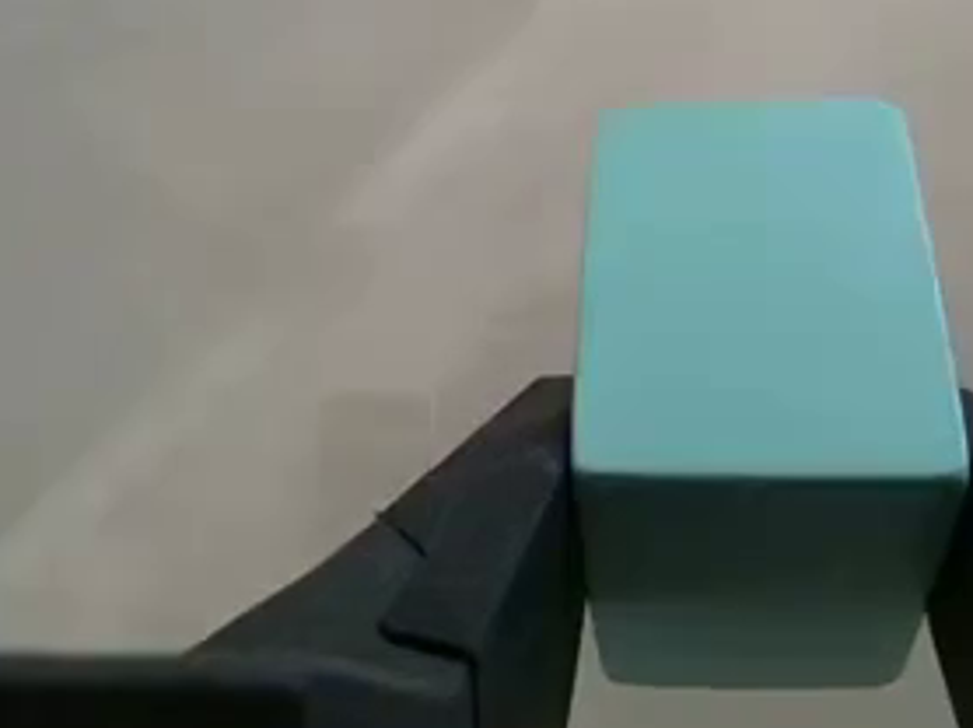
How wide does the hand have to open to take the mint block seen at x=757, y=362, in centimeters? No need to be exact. Approximately 3cm.
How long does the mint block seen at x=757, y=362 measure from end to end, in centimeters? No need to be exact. It's 6cm long.
